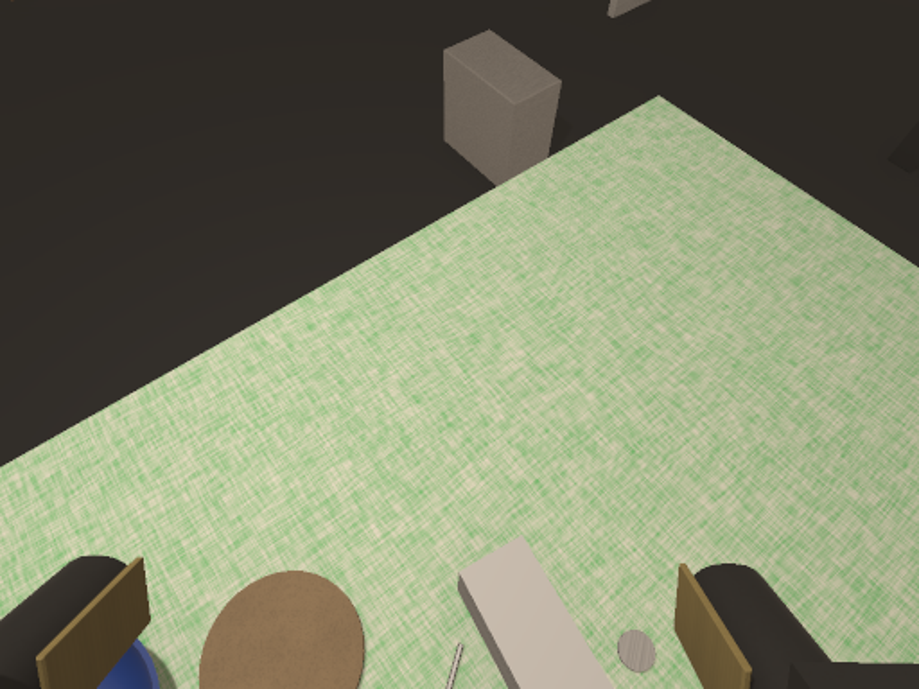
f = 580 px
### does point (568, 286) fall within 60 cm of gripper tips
yes

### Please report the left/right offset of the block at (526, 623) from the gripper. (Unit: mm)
right by 37 mm

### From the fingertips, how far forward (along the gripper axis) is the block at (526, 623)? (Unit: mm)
about 157 mm

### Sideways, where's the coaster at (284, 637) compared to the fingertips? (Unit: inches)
left by 3.6 in

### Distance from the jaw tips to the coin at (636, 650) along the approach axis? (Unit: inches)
about 7.6 in

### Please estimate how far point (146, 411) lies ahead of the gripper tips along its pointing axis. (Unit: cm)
about 28.3 cm

